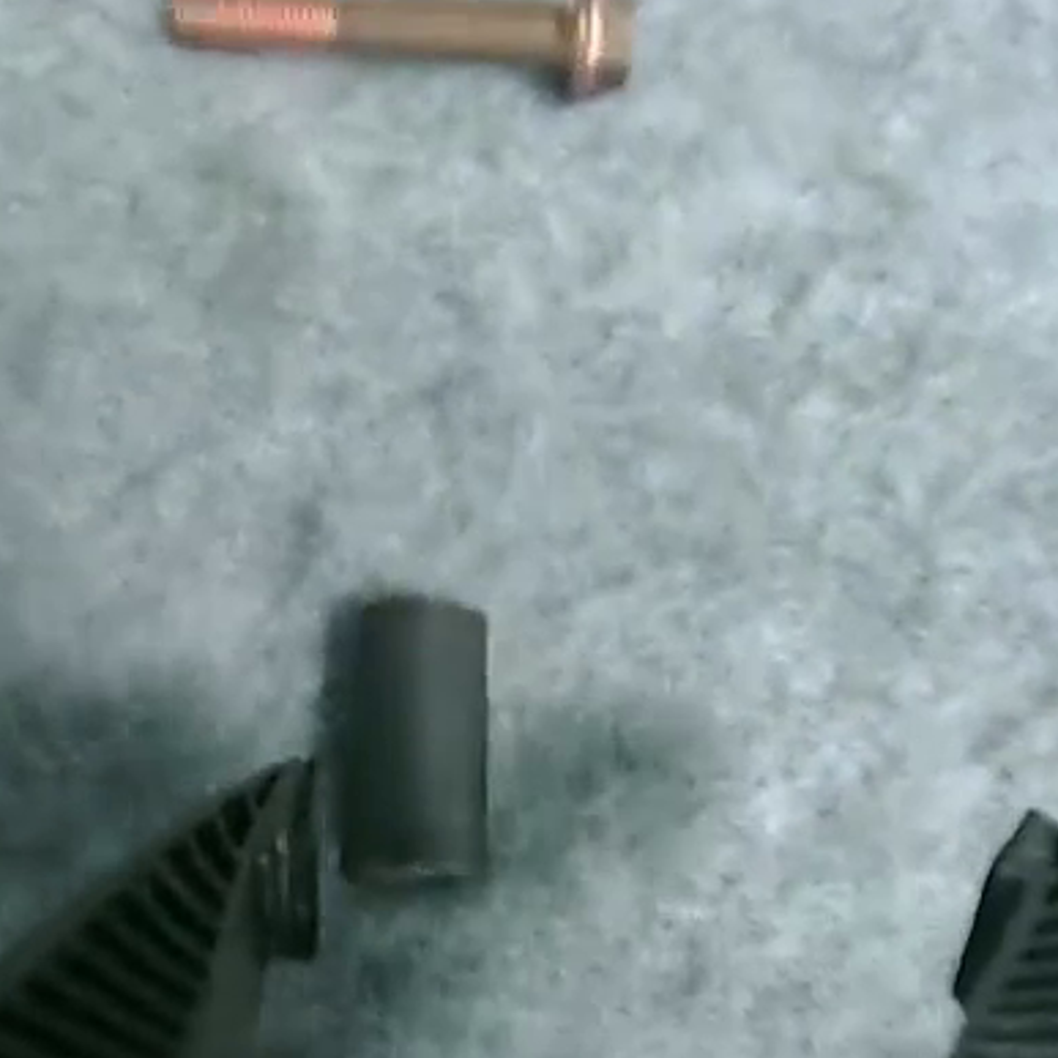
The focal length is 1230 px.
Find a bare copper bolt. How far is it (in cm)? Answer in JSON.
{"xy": [583, 39], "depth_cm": 19.0}
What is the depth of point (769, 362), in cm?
18.2
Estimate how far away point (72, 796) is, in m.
0.16
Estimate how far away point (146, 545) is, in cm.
17.0
